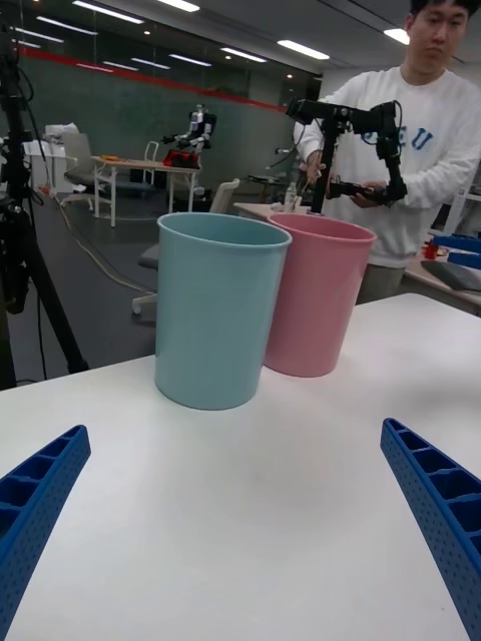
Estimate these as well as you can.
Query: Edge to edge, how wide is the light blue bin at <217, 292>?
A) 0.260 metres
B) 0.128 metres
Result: B)
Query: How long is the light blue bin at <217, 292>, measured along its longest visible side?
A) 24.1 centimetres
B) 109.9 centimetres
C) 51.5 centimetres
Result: A)
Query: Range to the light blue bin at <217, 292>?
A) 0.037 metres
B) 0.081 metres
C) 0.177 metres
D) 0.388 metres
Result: D)
